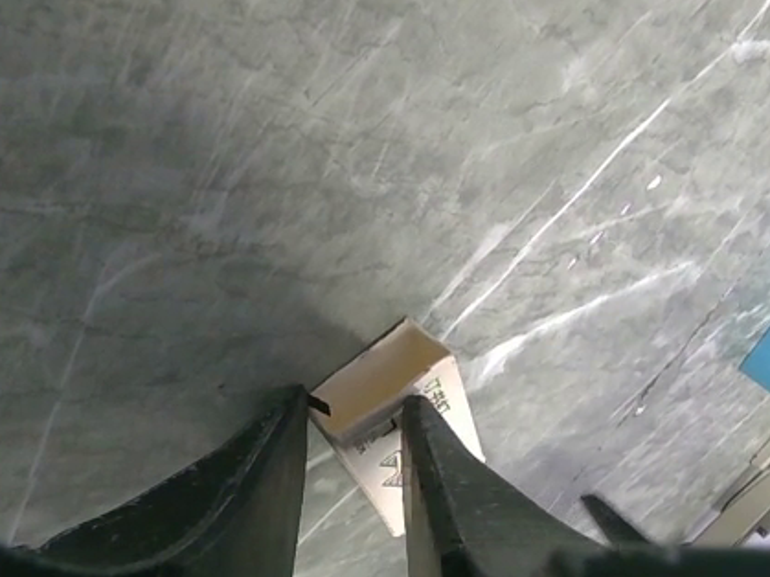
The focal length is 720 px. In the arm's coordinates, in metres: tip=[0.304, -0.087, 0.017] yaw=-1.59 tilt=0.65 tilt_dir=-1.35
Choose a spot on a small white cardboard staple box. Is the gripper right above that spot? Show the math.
Small white cardboard staple box: pixel (407, 362)
Spot straight below the gripper: (353, 406)
Error right in the picture: about 0.012 m
Error up in the picture: about 0.007 m
Picture right, in the arm's axes = (cos(yaw), sin(yaw)) = (cos(-1.59), sin(-1.59)) = (-0.019, -1.000)
Picture up, in the arm's axes = (-sin(yaw), cos(yaw)) = (1.000, -0.019)
Move = error right * picture right + error up * picture up = 0.012 * (-0.019, -1.000) + 0.007 * (1.000, -0.019) = (0.007, -0.012) m
Target = tip + move = (0.304, -0.087) + (0.007, -0.012) = (0.311, -0.099) m
Distance to move = sqrt(0.007^2 + (-0.012)^2) = 0.014 m
Lined up (within 0.02 m)? 0.014 < 0.02, so yes
